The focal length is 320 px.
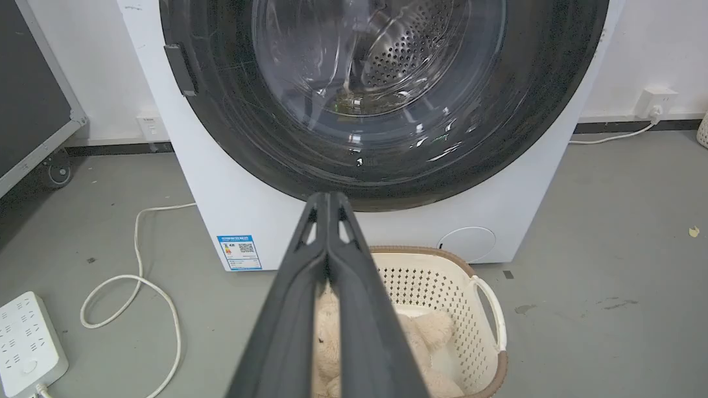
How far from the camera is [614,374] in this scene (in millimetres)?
545

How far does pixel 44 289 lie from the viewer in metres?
0.687

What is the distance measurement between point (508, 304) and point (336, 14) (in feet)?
2.004

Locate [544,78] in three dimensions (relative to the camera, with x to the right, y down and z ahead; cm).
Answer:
(22.9, -14.5, 37.9)

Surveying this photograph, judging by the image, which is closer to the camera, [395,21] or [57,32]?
[395,21]

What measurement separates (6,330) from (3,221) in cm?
50.7

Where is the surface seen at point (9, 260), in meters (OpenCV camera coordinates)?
(-0.909, 0.167, 0.752)

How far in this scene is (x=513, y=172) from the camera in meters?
0.522

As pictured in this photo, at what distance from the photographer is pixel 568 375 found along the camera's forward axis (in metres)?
0.547

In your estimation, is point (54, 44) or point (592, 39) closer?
point (592, 39)

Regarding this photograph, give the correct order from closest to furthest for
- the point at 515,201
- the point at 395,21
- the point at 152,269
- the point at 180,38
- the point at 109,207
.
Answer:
the point at 180,38 → the point at 395,21 → the point at 515,201 → the point at 152,269 → the point at 109,207

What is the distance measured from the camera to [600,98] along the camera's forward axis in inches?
40.47

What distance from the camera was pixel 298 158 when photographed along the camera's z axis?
17.95 inches

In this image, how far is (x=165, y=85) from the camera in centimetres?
39.8

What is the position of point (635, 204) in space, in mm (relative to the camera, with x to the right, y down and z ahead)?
(747, 15, 849)

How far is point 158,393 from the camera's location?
0.526 meters

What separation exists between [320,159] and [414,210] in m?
0.204

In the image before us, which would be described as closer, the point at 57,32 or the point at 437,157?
the point at 437,157

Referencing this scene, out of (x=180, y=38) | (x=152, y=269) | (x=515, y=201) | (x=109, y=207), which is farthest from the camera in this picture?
(x=109, y=207)

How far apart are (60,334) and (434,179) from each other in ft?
2.603

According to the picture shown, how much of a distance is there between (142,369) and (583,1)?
848 mm

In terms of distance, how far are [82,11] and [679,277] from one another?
1618 mm

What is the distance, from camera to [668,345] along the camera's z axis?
577mm
